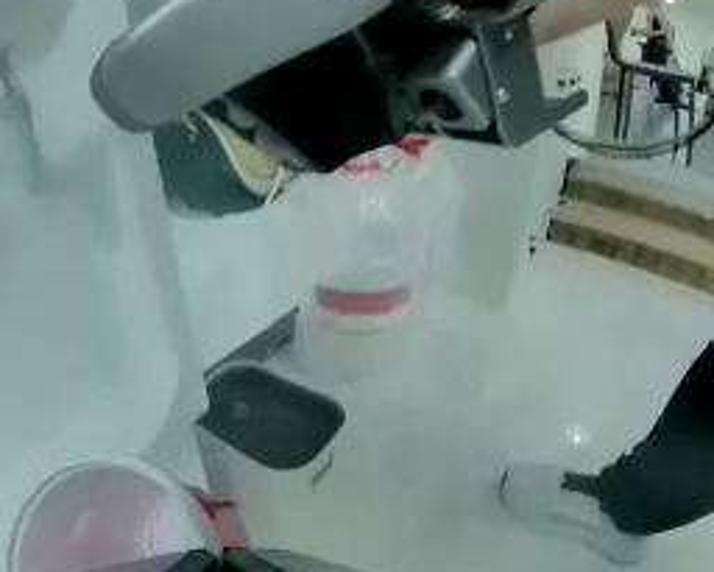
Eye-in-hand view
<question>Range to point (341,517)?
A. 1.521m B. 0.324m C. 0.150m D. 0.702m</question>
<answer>D</answer>
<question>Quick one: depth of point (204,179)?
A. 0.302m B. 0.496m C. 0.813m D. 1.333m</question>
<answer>C</answer>
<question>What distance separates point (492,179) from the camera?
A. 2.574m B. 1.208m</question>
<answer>B</answer>
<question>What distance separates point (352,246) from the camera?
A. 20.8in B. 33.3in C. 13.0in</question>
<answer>B</answer>
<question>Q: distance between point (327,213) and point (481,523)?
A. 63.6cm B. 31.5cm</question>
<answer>A</answer>
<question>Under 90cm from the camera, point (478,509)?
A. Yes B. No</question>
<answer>A</answer>
